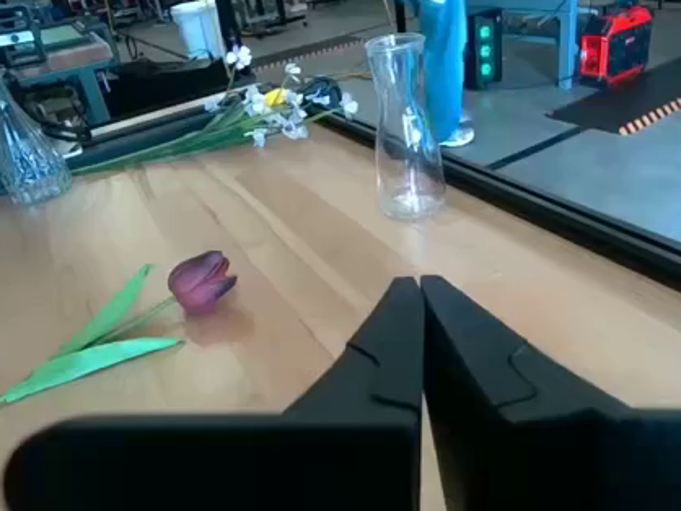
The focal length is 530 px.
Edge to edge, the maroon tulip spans 44 millimetres.
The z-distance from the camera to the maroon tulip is 364 millimetres.
